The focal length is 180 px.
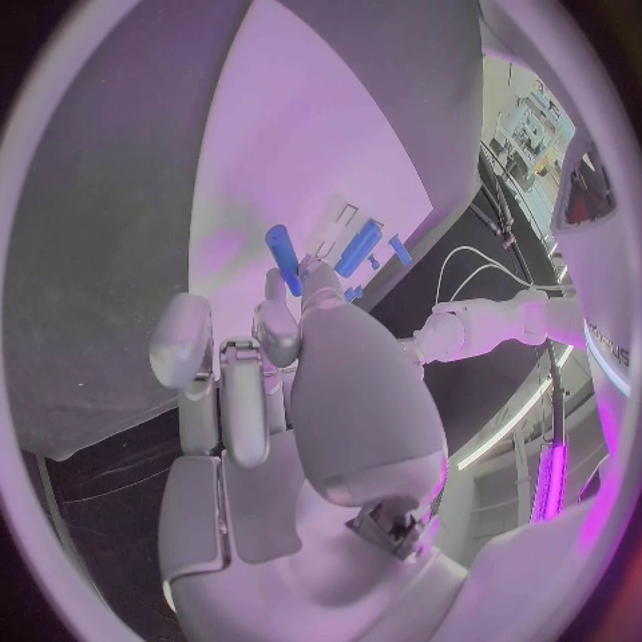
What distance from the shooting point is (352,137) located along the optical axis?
103 mm

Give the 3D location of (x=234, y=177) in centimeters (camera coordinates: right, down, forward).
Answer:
(-4.6, -6.5, 8.4)

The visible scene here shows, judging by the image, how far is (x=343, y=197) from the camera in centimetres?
14.9

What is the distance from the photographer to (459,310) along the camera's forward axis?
36.0 centimetres

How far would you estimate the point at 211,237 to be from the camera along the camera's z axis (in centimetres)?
10.5

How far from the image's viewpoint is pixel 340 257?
201 mm

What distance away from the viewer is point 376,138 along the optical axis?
0.112m

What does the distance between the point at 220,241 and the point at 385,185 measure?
0.560ft

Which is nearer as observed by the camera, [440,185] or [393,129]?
[393,129]

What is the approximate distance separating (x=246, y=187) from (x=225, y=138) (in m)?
0.030

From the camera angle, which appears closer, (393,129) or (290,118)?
(290,118)

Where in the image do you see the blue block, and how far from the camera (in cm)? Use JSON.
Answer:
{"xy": [359, 246], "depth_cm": 18.5}

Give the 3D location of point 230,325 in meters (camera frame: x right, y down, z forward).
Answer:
(-0.101, 0.005, 0.202)

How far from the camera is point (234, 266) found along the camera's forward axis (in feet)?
0.458

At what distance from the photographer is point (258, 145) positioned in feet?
0.256

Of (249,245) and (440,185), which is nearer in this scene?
(249,245)

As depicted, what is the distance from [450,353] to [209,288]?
0.456m

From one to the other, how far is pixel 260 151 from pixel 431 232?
537 millimetres
